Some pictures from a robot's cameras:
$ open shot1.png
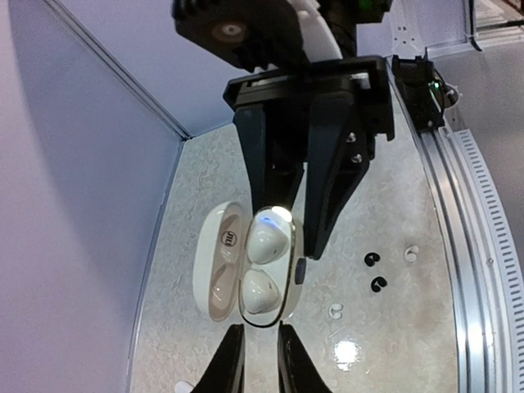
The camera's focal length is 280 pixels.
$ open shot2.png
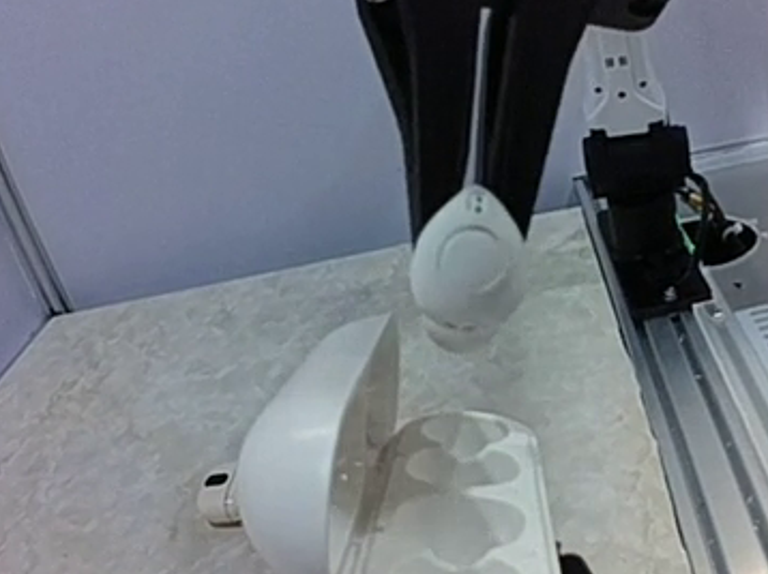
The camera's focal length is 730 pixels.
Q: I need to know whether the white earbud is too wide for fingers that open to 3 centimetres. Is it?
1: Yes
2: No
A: 2: No
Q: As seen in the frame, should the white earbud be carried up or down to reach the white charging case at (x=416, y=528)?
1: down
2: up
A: 1: down
